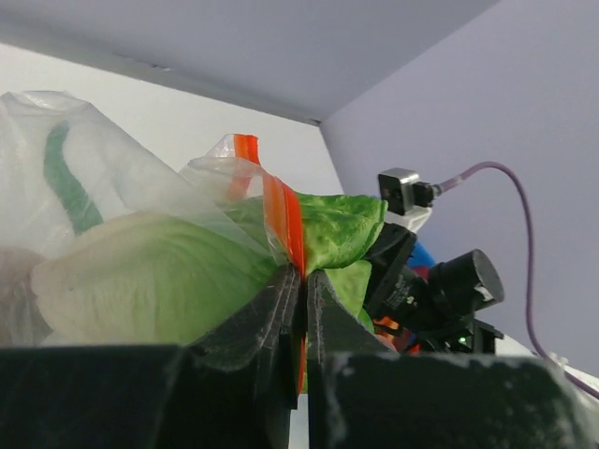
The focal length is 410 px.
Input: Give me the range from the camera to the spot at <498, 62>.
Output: roughly 0.800 m
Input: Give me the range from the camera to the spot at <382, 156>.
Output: roughly 0.957 m
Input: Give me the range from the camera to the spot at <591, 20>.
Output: roughly 0.705 m
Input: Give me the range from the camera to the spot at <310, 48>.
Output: roughly 0.767 m
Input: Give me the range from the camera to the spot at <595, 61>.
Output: roughly 0.704 m
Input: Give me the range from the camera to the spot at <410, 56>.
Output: roughly 0.898 m
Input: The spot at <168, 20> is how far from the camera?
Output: roughly 0.609 m
